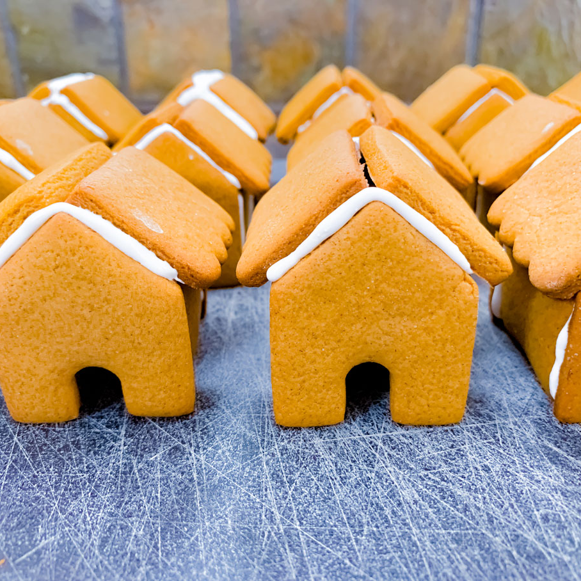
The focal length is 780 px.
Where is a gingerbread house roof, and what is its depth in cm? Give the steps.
Pixel: (348, 180)
Edges: (260, 204), (467, 204)
Apparent size = 467 − 260 = 207 px
Physical size ≈ 5.2 cm
Distance from the camera = focal length × physical size ÷ apparent size = 780 × 5.2 ÷ 207 = 19.6 cm
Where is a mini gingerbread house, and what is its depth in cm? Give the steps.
Pixel: (93, 283)
Edges: (0, 382), (191, 185)
Apparent size = √((191 − 0)² + (382 − 185)²) = 274 px
Physical size ≈ 7.0 cm
Distance from the camera = focal length × physical size ÷ apparent size = 780 × 7.0 ÷ 274 = 19.9 cm
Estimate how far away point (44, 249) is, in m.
0.192
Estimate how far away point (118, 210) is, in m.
0.194
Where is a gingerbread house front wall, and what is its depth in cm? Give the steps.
Pixel: (372, 323)
Edges: (272, 370), (471, 279)
Apparent size = √((471 − 272)² + (370 − 279)²) = 219 px
Physical size ≈ 5.5 cm
Distance from the camera = focal length × physical size ÷ apparent size = 780 × 5.5 ÷ 219 = 19.6 cm
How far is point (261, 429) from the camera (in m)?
0.210
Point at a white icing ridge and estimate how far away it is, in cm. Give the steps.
Pixel: (85, 220)
Edges: (1, 245), (167, 262)
Apparent size = √((167 − 1)² + (262 − 245)²) = 167 px
Physical size ≈ 4.1 cm
Distance from the camera = focal length × physical size ÷ apparent size = 780 × 4.1 ÷ 167 = 19.1 cm
